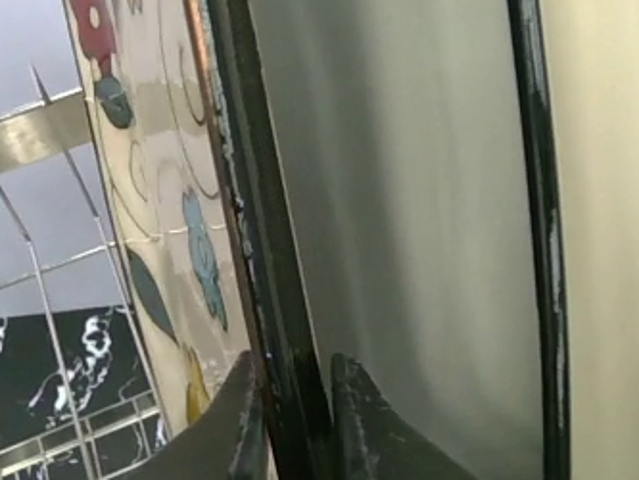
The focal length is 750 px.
What distance is there between point x=628, y=321 and point x=35, y=58?
(A) 30 centimeters
(B) 43 centimeters

(B) 43 centimeters

In this picture, how far from the camera is point x=298, y=361?
(A) 38 centimeters
(B) 68 centimeters
(C) 21 centimeters
(D) 12 centimeters

(D) 12 centimeters

What's the camera's distance to point x=93, y=20?
(A) 23 centimeters
(B) 46 centimeters

(A) 23 centimeters

What depth does the camera see point x=628, y=321 at?
(A) 12 centimeters
(B) 19 centimeters

(A) 12 centimeters

How far does point x=590, y=384 sit from point x=93, y=20?
(A) 18 centimeters
(B) 26 centimeters

(A) 18 centimeters

